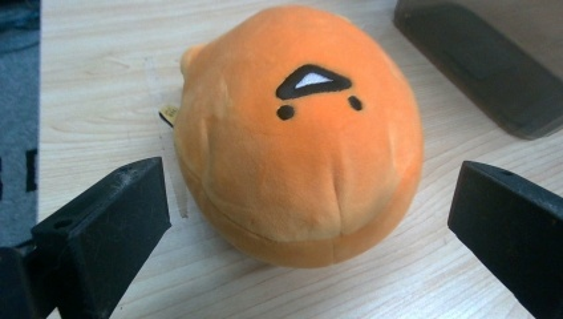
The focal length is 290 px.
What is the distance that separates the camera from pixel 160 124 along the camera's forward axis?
0.216 metres

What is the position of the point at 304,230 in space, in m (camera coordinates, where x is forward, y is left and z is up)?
(0.108, -0.009, -0.027)

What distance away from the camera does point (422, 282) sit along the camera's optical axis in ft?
0.580

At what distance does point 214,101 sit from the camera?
0.121 meters

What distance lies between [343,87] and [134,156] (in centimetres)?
15.5

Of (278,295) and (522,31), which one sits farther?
(522,31)

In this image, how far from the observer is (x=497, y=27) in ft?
1.116

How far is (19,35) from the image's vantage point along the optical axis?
3.621 ft

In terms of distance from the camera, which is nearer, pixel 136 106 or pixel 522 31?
pixel 136 106

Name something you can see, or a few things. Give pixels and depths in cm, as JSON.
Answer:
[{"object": "plush", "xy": [299, 133], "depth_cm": 10.5}]

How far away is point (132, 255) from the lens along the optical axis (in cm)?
7.3

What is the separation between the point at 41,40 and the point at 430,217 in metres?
0.346

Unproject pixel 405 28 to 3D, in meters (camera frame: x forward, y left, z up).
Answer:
(0.319, -0.138, 0.146)

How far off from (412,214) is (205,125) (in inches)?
6.11

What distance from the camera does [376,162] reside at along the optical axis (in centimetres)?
10.7

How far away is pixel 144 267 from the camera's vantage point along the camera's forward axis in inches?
6.44

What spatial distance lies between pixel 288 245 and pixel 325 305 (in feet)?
0.246

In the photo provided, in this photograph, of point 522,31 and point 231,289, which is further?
point 522,31
